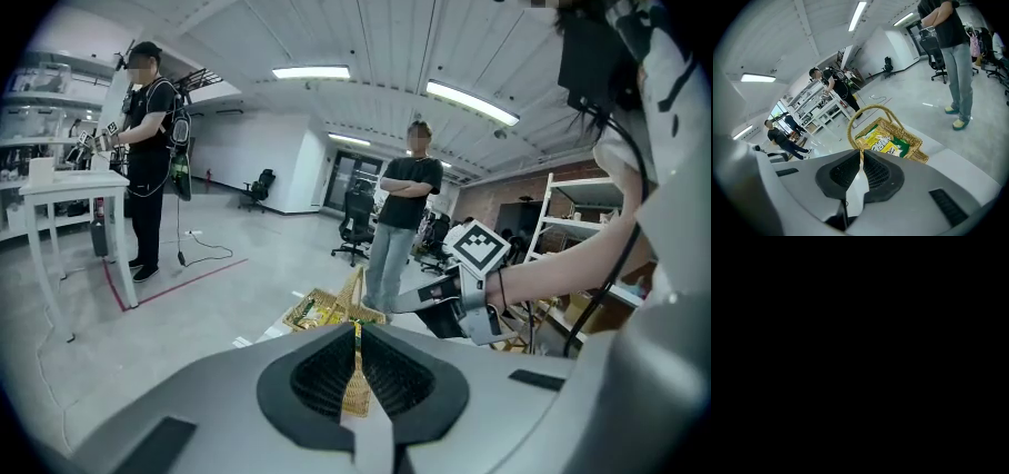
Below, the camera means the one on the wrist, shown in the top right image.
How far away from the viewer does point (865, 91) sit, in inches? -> Approx. 143 in
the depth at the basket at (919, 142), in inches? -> Approx. 6 in
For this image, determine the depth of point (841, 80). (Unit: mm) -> Approx. 1362 mm
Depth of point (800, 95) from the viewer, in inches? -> Approx. 90 in
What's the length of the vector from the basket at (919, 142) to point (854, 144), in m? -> Approx. 0.17 m
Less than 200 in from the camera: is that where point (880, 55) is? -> Yes
